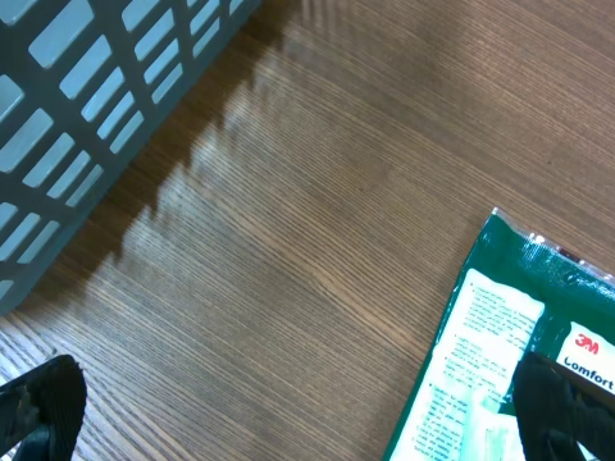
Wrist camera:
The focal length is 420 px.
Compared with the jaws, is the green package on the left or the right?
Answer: right
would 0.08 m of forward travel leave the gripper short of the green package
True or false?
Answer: true
